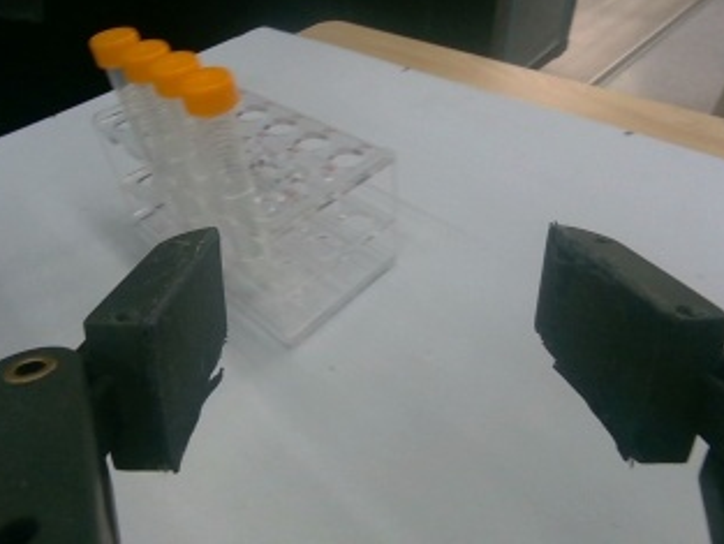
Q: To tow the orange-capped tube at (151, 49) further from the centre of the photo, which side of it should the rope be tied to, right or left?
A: Left.
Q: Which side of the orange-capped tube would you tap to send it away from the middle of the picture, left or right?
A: Right.
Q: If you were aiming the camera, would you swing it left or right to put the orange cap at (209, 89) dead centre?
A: Left.
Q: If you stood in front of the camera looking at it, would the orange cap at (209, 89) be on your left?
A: No.
